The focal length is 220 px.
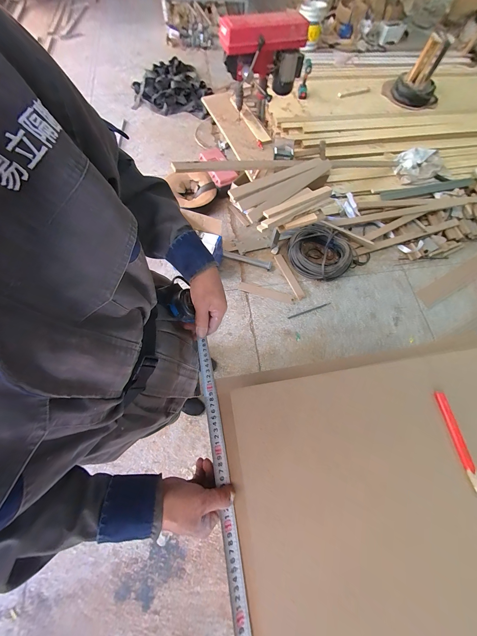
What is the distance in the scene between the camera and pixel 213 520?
0.323m

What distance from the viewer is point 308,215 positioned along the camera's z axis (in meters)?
1.209

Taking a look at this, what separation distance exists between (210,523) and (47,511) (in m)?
0.207

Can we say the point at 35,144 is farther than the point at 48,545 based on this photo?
No

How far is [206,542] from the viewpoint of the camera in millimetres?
1100

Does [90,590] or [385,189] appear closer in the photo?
[90,590]

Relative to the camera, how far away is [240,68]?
1.322 m

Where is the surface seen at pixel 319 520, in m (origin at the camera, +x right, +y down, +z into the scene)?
(0.107, 0.267, 0.294)

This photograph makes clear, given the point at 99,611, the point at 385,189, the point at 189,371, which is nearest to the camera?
the point at 189,371

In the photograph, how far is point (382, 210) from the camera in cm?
179.3

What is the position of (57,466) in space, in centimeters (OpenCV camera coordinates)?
(-17.8, 14.6, 21.9)

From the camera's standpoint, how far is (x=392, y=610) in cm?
29.4

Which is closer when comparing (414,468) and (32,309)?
(32,309)

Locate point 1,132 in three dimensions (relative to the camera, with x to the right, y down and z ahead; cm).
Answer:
(-15.0, -11.7, 14.1)

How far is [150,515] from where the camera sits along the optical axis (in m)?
0.297

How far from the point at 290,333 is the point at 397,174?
1.718 meters

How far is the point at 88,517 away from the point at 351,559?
0.344 metres

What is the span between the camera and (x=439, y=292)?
5.314 ft

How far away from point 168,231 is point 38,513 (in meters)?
0.404

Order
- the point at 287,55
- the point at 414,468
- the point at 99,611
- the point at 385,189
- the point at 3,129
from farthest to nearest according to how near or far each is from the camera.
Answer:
the point at 385,189 > the point at 287,55 > the point at 99,611 > the point at 414,468 > the point at 3,129

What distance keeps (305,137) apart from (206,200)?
1.086 meters

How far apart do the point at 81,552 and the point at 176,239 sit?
1627 millimetres

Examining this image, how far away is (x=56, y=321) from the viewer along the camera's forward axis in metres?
0.183
